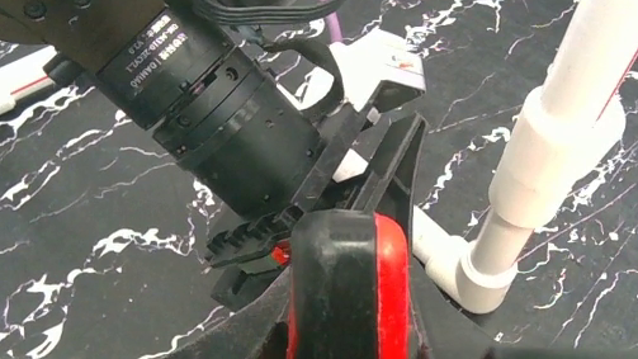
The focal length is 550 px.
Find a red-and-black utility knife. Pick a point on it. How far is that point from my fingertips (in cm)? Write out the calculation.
Where the fingertips would meet: pixel (354, 270), depth ~ 14.9 cm
Red-and-black utility knife: pixel (348, 350), depth ~ 9.2 cm
Forward = object depth - fingertip depth = 9.2 - 14.9 = -5.7 cm
Right of the fingertips ~ 0.2 cm
Down from the fingertips ~ 0.7 cm
Total distance = sqrt(forward**2 + right**2 + down**2) = sqrt((-5.7)**2 + 0.2**2 + 0.7**2) = 5.7 cm
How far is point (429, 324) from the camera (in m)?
0.095
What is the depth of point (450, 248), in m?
0.344
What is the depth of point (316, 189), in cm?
23.5
